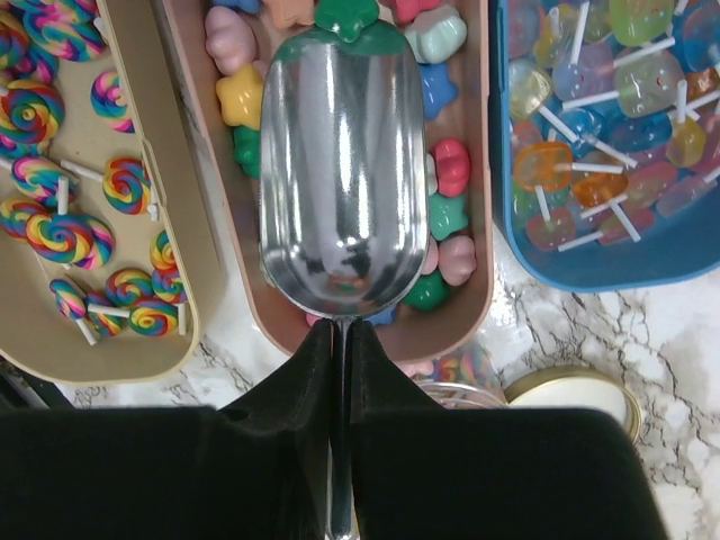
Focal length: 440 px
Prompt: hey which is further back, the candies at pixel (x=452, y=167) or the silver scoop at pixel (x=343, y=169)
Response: The candies

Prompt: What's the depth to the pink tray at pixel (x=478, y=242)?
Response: About 19.1 cm

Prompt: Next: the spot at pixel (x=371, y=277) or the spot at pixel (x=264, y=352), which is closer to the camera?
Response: The spot at pixel (x=371, y=277)

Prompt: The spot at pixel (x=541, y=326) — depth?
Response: About 23.7 cm

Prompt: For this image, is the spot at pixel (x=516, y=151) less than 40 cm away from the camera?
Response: Yes

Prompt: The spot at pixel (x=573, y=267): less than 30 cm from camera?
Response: Yes

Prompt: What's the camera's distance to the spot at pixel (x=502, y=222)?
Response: About 17.2 cm

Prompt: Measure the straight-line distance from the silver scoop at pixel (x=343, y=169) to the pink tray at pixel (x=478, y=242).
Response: About 8.8 cm

